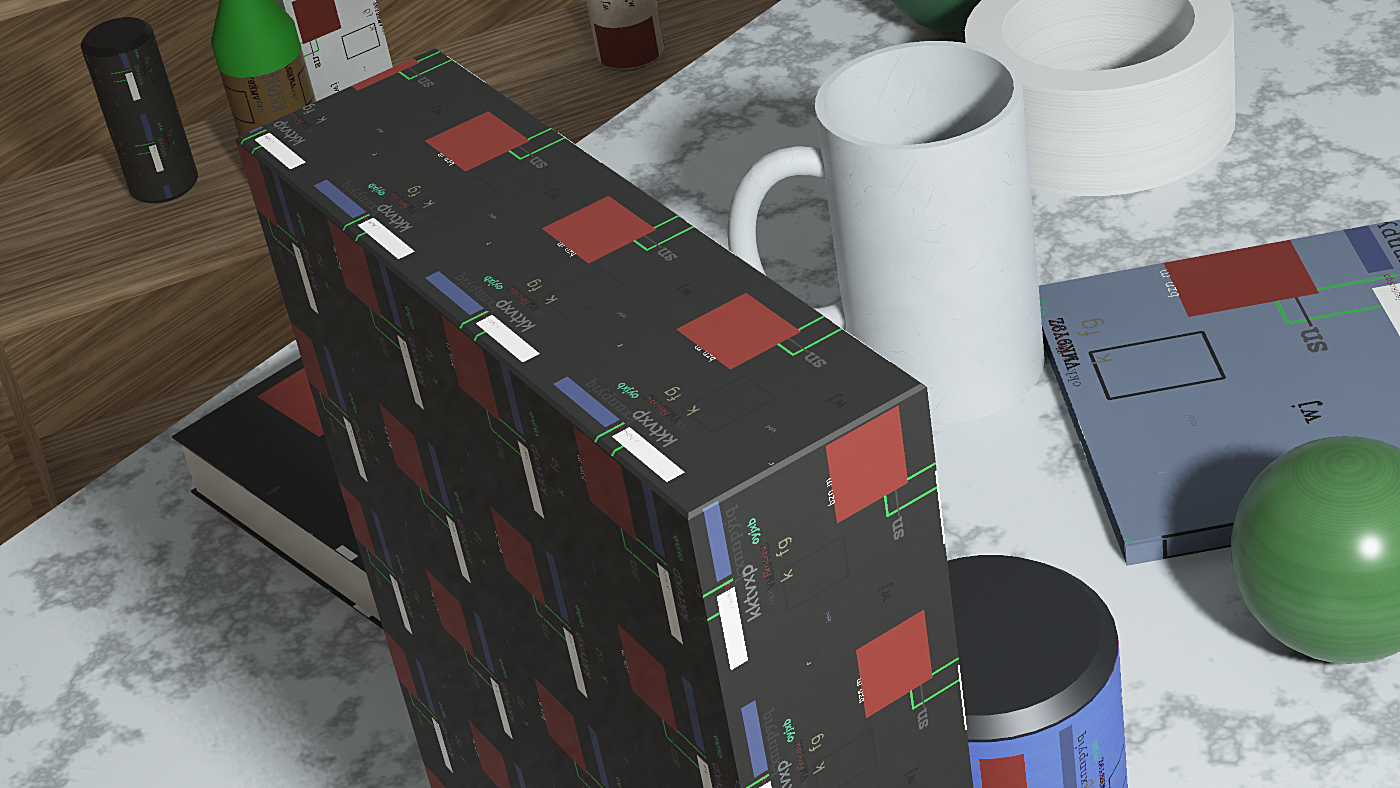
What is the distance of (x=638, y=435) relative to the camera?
1.533 feet

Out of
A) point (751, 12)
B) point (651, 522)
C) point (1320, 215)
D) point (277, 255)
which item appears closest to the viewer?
point (651, 522)

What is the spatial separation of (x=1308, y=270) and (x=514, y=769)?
414 millimetres

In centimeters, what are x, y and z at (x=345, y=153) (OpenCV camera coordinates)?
(-8.0, -5.4, 56.6)

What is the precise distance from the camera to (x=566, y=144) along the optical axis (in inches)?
21.86

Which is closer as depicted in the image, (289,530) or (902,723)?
(902,723)

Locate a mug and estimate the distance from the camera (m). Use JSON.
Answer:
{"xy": [925, 219], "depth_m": 0.832}

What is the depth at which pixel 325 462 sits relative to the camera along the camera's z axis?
874 millimetres

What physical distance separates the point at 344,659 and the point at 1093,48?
424 millimetres

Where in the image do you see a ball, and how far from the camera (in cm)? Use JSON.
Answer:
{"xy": [1324, 549], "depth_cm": 72.1}

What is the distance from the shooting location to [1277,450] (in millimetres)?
831

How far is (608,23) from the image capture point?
1.907 meters

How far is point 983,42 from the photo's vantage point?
99.5cm

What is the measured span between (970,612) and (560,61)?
4.545 ft

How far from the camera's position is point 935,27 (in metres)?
1.086

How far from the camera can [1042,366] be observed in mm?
899

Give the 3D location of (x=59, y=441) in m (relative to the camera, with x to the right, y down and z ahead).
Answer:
(-0.528, 0.039, 2.061)

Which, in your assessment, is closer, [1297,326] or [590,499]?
[590,499]

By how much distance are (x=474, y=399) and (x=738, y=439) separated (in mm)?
78
